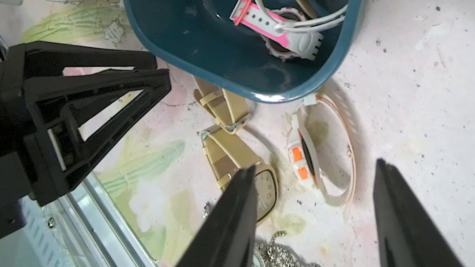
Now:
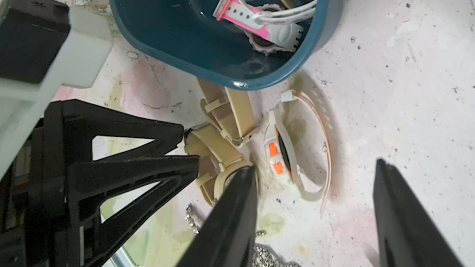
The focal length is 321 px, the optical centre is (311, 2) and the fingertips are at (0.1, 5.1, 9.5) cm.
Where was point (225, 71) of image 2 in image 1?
[244, 79]
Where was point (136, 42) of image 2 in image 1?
[148, 43]
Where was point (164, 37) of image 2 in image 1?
[177, 40]
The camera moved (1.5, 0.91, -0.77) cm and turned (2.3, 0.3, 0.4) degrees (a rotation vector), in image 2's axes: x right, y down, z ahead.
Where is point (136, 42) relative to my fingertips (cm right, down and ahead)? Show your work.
In image 1: (148, 43)
Lens distortion: small, but non-square pixels can throw off triangulation
Depth by eye: about 20.6 cm
Right of the camera: about -11.3 cm
Down from the camera: about 2.4 cm
Offset = (right, down, depth) - fingertips = (-11.3, 2.4, 20.6) - (0.1, 5.1, 9.5) = (-11.4, -2.7, 11.1) cm
Between the fingers? no
